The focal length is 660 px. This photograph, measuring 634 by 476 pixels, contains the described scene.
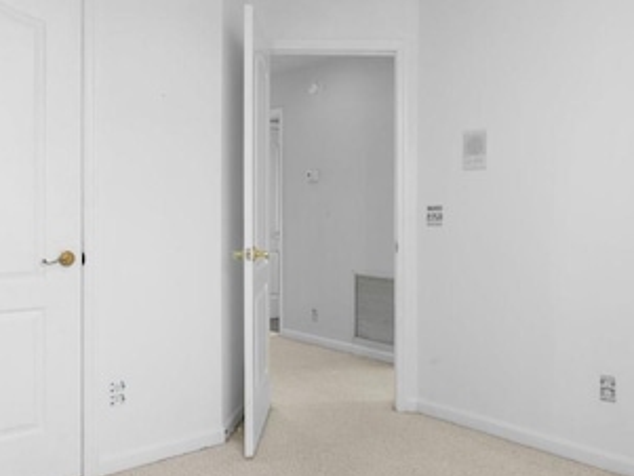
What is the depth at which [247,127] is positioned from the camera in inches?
126

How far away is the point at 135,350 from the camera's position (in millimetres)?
3198

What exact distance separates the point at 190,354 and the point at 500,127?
196 centimetres

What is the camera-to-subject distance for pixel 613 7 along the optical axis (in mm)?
2890

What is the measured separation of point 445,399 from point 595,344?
3.42 feet

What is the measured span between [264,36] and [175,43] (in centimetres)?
77

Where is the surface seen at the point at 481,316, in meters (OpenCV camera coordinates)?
(0.91, 0.43, 3.56)

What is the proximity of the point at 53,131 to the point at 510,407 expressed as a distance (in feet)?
8.34

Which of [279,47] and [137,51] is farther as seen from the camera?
[279,47]

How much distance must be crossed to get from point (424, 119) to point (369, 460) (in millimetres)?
1922

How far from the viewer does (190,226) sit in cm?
336

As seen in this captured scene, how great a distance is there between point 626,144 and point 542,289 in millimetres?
830

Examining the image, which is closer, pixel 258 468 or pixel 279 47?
pixel 258 468

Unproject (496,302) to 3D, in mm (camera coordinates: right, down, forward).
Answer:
(971, 345, 3477)

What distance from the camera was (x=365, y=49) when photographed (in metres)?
3.90

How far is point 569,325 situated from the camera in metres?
3.12

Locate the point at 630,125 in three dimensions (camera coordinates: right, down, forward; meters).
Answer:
(1.42, -0.51, 2.84)

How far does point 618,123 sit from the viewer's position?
289 centimetres

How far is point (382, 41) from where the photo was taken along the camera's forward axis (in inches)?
153

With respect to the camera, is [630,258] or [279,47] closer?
[630,258]

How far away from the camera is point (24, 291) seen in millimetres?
2906
